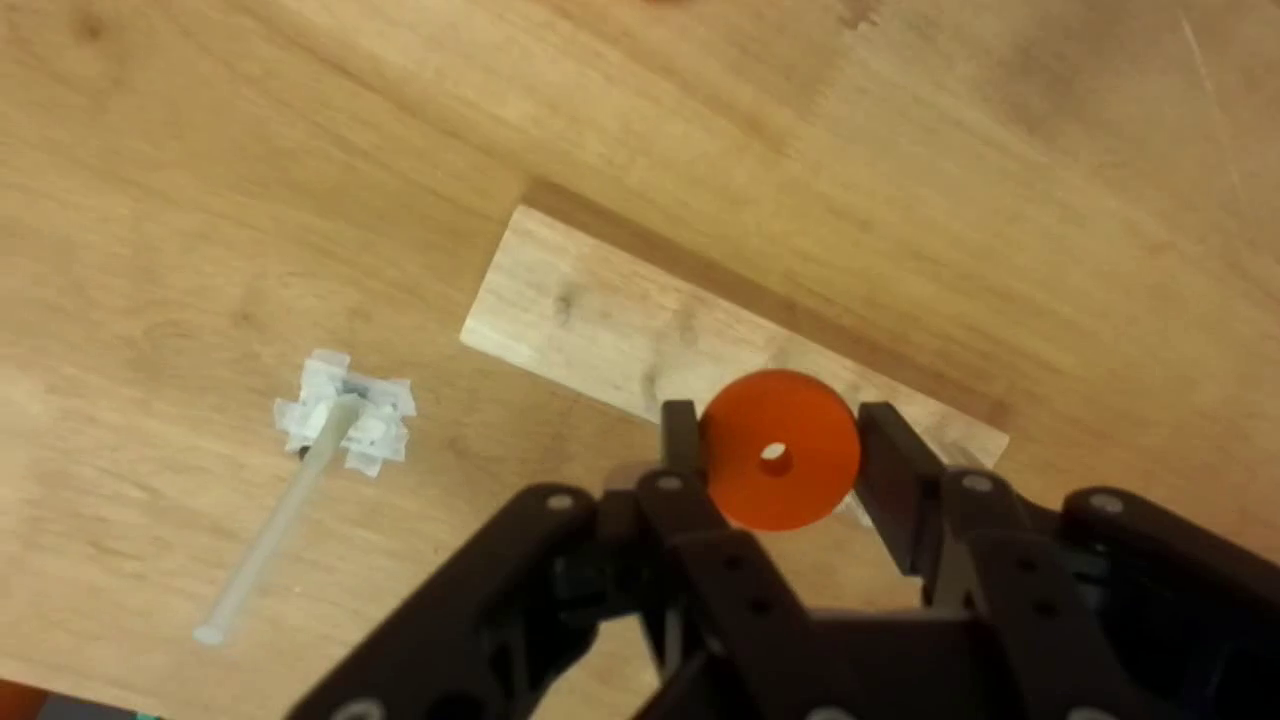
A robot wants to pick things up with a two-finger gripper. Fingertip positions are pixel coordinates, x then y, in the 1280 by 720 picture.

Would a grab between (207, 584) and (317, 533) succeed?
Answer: Yes

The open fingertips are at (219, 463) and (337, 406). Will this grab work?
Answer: No

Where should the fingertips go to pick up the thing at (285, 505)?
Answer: [[218, 517], [317, 554]]

